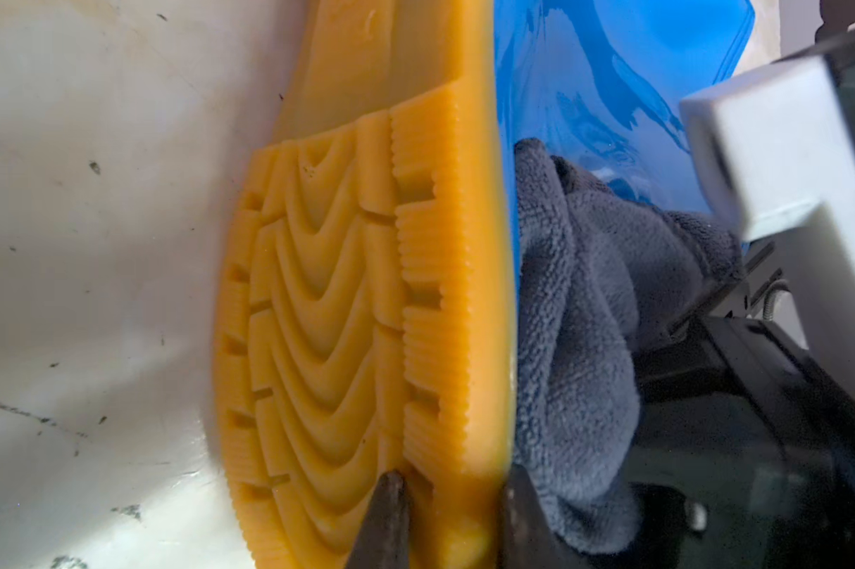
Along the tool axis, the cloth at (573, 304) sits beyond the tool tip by 2.7 cm.
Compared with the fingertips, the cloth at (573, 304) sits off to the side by 3.0 cm right.
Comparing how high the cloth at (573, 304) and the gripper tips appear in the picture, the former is higher.
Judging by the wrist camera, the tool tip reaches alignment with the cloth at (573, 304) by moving up.
